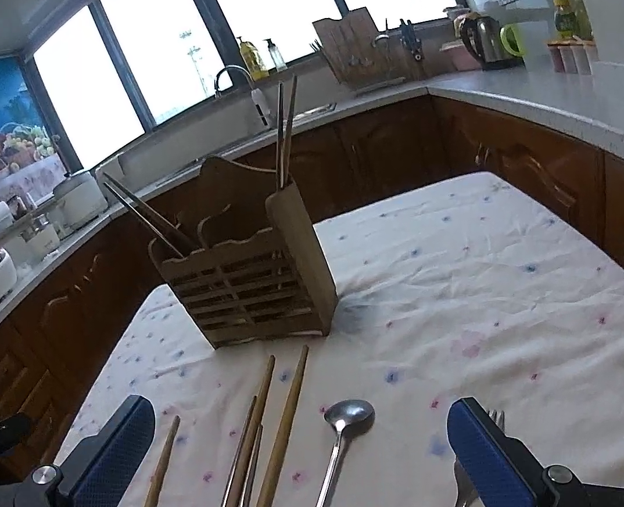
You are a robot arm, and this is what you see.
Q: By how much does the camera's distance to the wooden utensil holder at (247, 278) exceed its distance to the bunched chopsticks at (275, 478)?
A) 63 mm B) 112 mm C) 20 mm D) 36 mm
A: B
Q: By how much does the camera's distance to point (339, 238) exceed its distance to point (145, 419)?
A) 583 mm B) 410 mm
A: B
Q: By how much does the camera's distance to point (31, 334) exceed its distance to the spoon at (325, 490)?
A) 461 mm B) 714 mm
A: B
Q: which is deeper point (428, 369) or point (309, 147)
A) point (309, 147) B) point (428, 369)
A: A
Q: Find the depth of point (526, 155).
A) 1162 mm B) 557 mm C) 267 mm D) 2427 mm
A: B
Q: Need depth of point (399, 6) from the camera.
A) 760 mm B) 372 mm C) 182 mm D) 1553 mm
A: D
